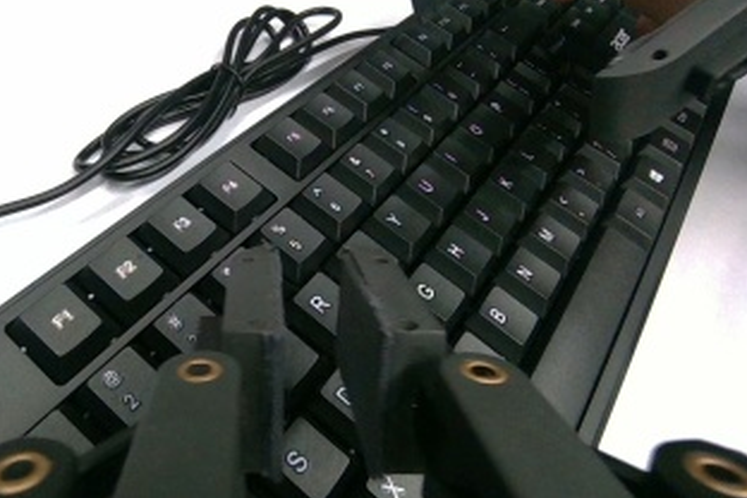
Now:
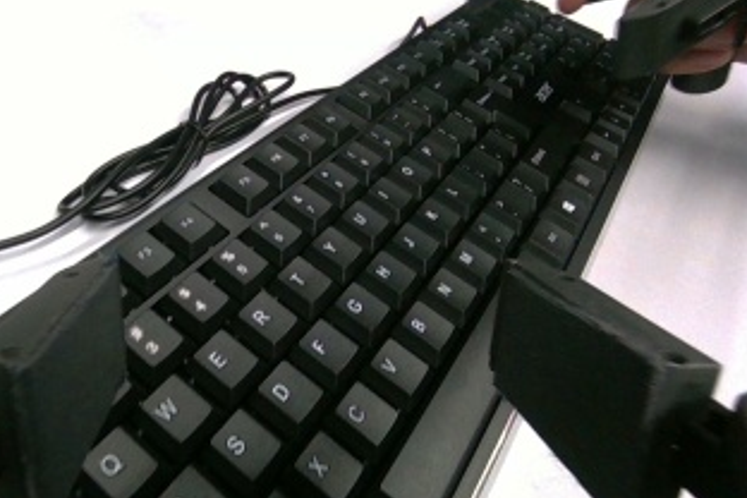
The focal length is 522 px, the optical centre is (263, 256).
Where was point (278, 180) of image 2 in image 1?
[331, 137]
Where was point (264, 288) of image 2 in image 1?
[321, 268]
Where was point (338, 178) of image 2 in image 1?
[399, 136]
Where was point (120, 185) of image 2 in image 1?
[146, 138]
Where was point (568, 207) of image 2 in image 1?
[655, 176]
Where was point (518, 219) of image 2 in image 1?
[601, 189]
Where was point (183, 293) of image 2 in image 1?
[227, 272]
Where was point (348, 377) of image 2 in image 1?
hidden
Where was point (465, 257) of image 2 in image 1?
[545, 234]
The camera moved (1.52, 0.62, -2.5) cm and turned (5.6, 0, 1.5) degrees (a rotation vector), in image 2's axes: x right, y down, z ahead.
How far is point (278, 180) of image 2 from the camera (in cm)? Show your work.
Same point in image 1: (331, 137)
Lens distortion: small
Corrected for the turn = (331, 137) rotated by (-5.6, 0, -1.5) degrees = (327, 188)
Shift in x = 327 - 278 = 49 px
Pixels from centre = 327 - 263 = 64 px
Depth = (focal length · move right - pixels from centre · move ahead) / shift = (522 · 1.52 - 64 · (-2.5)) / 49 = (793.44 - (-160)) / 49 = 953.44 / 49 = 19.5 cm
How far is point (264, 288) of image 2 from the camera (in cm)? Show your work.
Same point in image 1: (321, 268)
Lens distortion: small
Corrected for the turn = (321, 268) rotated by (-5.6, 0, -1.5) degrees = (322, 318)
Shift in x = 322 - 264 = 58 px
Pixels from centre = 322 - 263 = 59 px
Depth = (focal length · move right - pixels from centre · move ahead) / shift = (522 · 1.52 - 59 · (-2.5)) / 58 = (793.44 - (-147.5)) / 58 = 940.94 / 58 = 16.2 cm
